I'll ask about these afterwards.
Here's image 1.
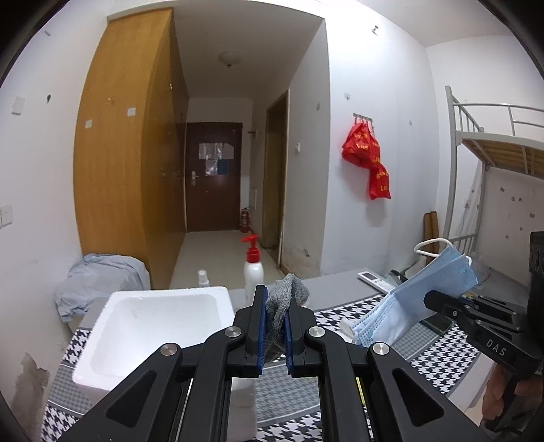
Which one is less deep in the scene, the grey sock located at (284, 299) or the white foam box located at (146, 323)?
The grey sock.
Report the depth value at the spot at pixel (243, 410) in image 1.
Its depth is about 0.5 feet.
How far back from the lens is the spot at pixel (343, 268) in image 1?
That's 5.5 feet.
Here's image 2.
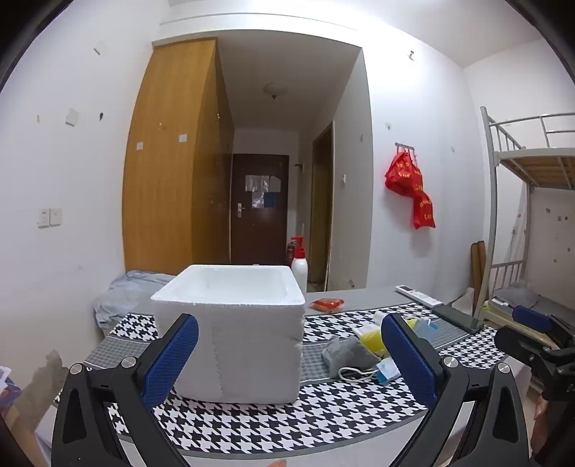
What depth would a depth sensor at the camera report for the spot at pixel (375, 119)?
Depth: 4.5 feet.
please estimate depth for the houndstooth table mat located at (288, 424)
Looks like 0.7 feet.
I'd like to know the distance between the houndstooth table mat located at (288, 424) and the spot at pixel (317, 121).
About 10.6 feet.
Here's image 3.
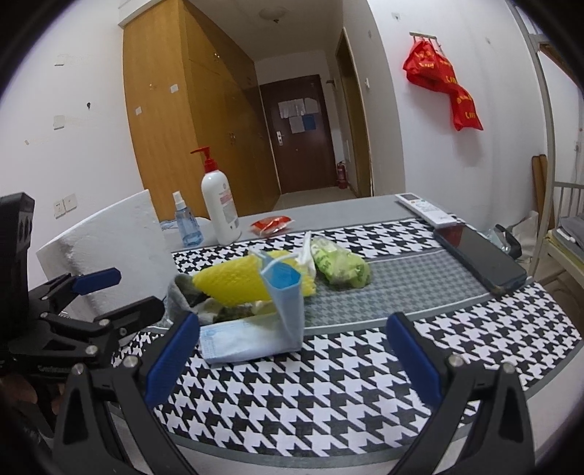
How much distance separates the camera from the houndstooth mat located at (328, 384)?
I'd estimate 0.5 feet.
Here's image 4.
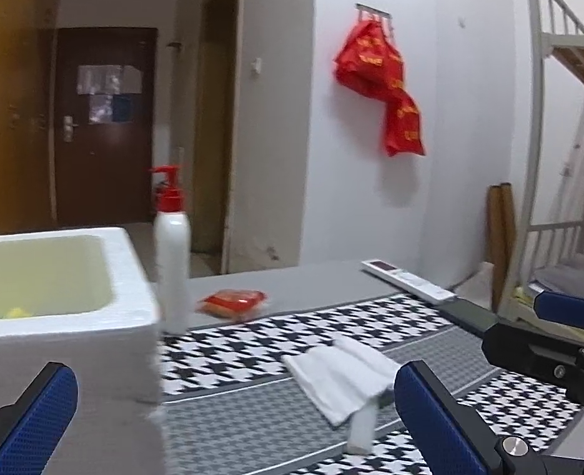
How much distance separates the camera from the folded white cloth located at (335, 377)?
Its depth is about 1.2 feet.
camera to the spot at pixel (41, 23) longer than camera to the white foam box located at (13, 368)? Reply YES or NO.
YES.
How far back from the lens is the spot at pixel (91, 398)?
I'd say 0.5 feet.
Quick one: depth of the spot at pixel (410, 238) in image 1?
It's about 6.2 feet away.
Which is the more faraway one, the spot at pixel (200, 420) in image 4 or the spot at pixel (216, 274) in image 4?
The spot at pixel (216, 274) in image 4 is deeper.
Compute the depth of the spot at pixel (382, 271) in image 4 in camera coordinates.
The depth is 2.2 feet.
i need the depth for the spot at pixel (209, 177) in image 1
It's roughly 11.9 feet from the lens.
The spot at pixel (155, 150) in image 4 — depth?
The spot at pixel (155, 150) in image 4 sits about 12.2 feet away.
